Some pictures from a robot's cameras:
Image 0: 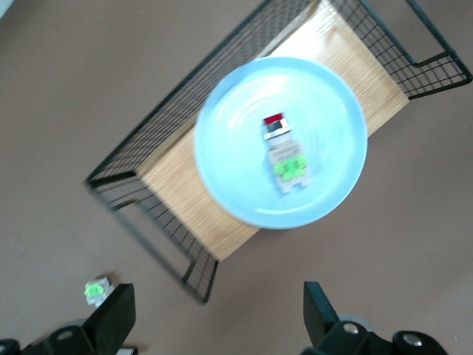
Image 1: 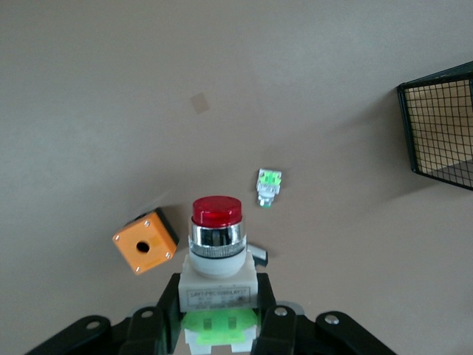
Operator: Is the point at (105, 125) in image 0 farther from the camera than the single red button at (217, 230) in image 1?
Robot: yes
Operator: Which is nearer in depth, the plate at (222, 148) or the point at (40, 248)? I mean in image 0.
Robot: plate at (222, 148)
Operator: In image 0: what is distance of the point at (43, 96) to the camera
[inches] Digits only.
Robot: 19.3
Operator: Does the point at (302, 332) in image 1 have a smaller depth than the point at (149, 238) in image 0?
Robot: yes
